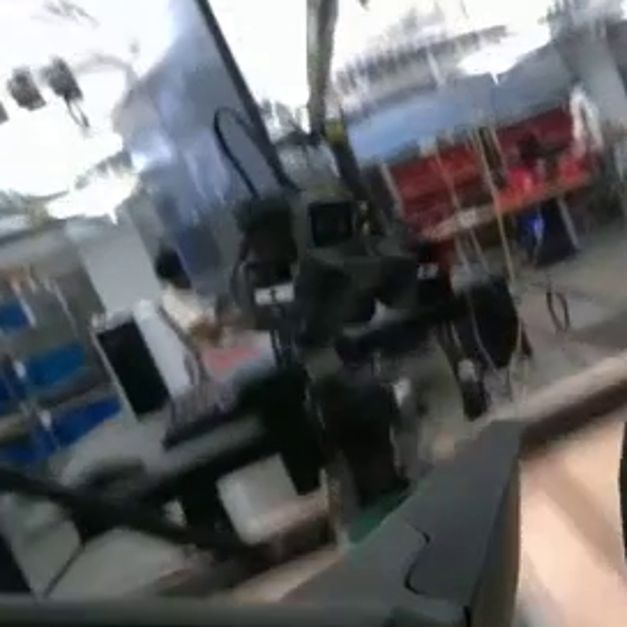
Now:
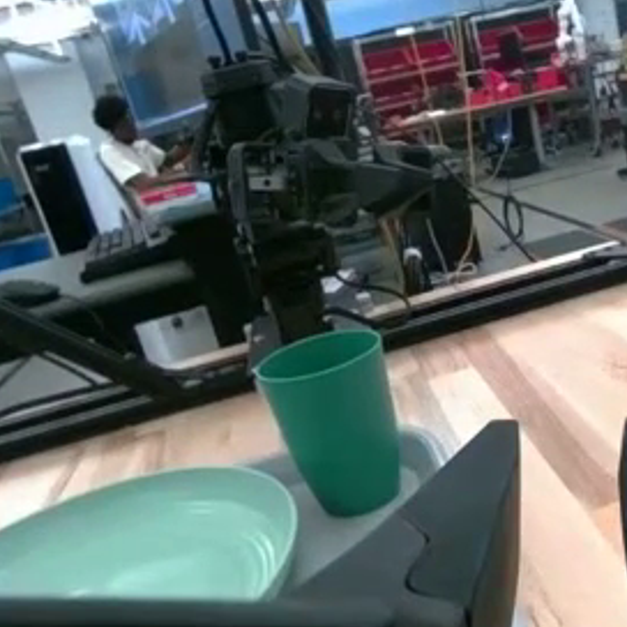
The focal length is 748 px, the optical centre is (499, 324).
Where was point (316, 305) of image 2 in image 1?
[388, 455]
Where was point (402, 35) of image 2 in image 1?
[425, 151]
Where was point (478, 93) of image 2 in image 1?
[505, 192]
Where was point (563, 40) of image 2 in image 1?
[579, 130]
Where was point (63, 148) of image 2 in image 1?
[130, 316]
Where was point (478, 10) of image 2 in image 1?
[493, 116]
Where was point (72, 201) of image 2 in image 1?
[141, 362]
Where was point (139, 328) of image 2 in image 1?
[220, 484]
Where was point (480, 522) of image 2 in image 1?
on the gripper
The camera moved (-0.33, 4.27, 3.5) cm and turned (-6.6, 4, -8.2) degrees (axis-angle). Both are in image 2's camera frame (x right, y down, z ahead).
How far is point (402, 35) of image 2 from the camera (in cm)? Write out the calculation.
In image 1: (425, 151)
Lens distortion: small
Corrected for the turn = (425, 151) rotated by (6.6, -4, 8.2) degrees = (401, 43)
Parallax in y = 43 - 35 = 8 px, too small to triangulate
Estimated depth ≈ 532.1 cm
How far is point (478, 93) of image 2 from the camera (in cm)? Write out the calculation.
In image 1: (505, 192)
Lens distortion: small
Corrected for the turn = (505, 192) rotated by (6.6, -4, 8.2) degrees = (478, 99)
Parallax in y = 99 - 93 = 6 px, too small to triangulate
Estimated depth ≈ 561.8 cm
